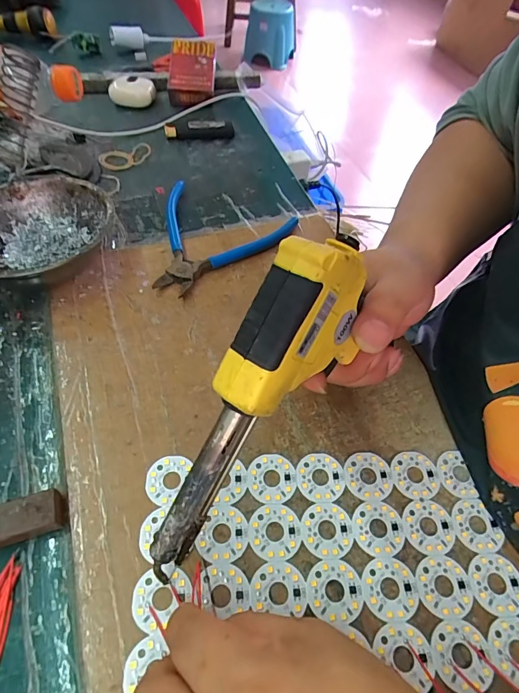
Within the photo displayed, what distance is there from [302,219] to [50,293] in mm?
240

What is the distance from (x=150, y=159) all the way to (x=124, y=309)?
0.222m

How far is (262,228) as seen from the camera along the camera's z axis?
39.3 cm

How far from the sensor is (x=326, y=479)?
0.839ft

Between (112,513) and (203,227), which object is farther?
(203,227)

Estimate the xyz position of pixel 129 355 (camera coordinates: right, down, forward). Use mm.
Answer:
(-96, 7, 300)

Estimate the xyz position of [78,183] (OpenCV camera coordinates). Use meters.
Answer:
(-0.158, -0.142, 0.356)

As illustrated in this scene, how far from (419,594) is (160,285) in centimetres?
27.6

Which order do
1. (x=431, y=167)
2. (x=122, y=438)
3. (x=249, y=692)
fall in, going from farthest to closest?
(x=431, y=167) > (x=122, y=438) > (x=249, y=692)

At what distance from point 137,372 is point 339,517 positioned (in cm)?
16.6

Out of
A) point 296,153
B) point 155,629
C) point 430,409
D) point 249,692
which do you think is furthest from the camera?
point 296,153

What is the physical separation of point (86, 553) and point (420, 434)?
0.219 metres

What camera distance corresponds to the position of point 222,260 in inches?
14.07

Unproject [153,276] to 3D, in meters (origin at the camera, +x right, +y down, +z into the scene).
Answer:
(-0.091, -0.060, 0.346)

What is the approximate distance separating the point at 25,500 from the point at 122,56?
2.117 ft

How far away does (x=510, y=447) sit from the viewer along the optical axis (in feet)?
0.766

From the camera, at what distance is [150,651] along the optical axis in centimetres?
20.1

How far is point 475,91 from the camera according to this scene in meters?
0.341

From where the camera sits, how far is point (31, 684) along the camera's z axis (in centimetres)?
19.5

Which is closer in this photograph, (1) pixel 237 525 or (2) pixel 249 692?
(2) pixel 249 692

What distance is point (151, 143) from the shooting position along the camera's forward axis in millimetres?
470

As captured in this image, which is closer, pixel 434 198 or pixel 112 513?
pixel 112 513

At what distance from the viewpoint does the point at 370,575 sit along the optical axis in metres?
0.226
